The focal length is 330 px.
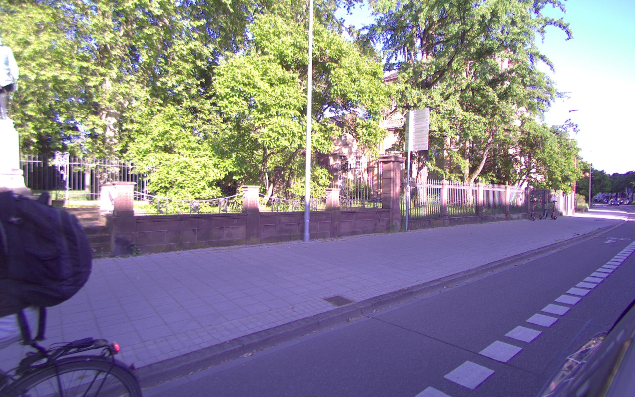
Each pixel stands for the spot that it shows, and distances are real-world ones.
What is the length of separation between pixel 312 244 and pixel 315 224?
144 centimetres

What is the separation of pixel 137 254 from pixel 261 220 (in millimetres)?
3039

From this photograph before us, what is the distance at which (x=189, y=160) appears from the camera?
10209 mm

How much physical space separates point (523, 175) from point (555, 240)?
22.9 m

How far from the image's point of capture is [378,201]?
39.4 ft

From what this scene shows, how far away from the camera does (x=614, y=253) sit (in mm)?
9356

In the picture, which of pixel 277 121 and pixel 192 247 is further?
pixel 277 121

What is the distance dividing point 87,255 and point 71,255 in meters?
0.27

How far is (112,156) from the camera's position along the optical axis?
1900cm

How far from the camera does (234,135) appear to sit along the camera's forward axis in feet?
41.3

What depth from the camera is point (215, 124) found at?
23731 millimetres

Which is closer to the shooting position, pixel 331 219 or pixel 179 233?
pixel 179 233

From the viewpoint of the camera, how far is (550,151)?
77.7 ft

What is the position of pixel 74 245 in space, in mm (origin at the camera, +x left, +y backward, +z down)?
(4831, -6652, 992)

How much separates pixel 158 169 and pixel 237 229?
11.5ft

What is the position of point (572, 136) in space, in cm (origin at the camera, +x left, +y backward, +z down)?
(-1993, -2519, -426)

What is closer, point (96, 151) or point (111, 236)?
point (111, 236)

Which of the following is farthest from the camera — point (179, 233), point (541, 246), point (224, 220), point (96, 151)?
point (96, 151)

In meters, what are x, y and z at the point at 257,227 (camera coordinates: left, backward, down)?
(1.49, -8.70, 0.82)

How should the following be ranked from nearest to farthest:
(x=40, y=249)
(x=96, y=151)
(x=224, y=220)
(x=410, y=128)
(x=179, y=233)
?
(x=40, y=249) → (x=179, y=233) → (x=224, y=220) → (x=410, y=128) → (x=96, y=151)

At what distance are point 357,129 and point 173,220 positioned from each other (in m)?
7.49

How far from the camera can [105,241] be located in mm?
7176

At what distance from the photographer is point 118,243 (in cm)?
668
